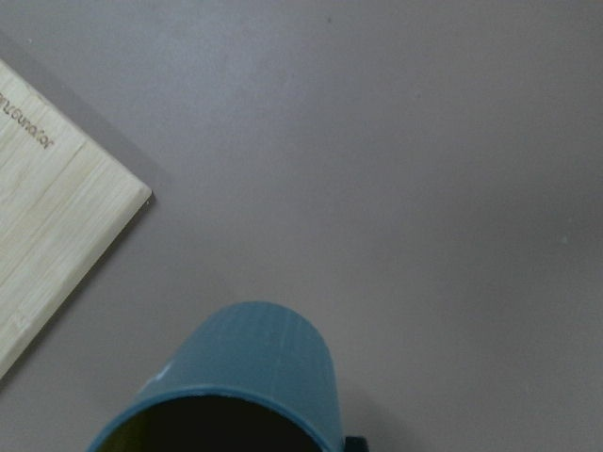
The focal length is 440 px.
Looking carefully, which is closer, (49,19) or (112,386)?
(112,386)

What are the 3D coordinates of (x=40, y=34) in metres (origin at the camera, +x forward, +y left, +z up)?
(0.378, 0.229, 0.166)

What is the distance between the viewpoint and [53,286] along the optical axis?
340 mm

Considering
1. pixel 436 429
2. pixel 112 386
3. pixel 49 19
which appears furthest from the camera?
pixel 49 19

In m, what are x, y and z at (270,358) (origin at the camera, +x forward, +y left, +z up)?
(0.165, 0.012, -0.051)

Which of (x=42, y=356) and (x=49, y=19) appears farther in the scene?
(x=49, y=19)

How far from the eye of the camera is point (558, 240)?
12.39 inches

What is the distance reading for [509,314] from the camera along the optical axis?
314 millimetres

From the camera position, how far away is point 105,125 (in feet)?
1.191

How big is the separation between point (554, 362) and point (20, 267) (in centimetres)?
40.9

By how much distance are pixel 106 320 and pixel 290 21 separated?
0.933 feet

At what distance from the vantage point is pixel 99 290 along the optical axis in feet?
1.157

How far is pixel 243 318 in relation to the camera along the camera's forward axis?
0.211 meters

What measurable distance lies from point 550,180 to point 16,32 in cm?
45.9

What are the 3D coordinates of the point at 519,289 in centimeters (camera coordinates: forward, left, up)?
(31.5, -15.7, -4.7)

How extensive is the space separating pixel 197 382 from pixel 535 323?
0.265 m

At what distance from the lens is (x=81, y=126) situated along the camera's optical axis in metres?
0.365

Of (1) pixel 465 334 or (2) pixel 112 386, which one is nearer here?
(1) pixel 465 334

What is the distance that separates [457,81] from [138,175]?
264 mm

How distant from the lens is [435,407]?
314 millimetres

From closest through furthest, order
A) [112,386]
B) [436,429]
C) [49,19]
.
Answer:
1. [436,429]
2. [112,386]
3. [49,19]

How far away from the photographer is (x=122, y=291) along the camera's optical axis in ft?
1.149

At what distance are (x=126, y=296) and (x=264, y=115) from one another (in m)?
0.182
